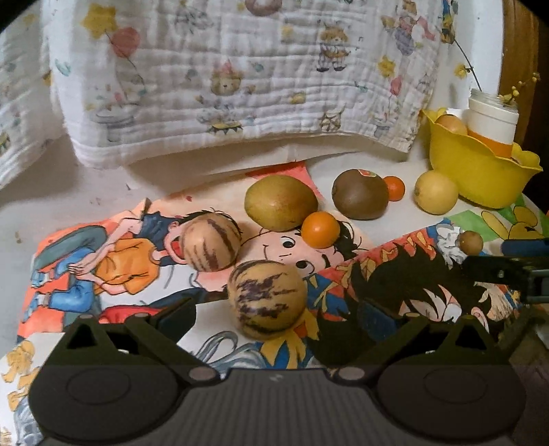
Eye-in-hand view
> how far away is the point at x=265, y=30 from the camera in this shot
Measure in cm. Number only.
18.1
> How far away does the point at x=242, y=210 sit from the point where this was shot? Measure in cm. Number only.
28.0
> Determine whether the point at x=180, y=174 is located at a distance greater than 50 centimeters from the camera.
no
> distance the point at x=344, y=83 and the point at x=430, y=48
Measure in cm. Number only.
15.8
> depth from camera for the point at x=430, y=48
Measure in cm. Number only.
22.4
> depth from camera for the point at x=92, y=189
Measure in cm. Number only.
23.2
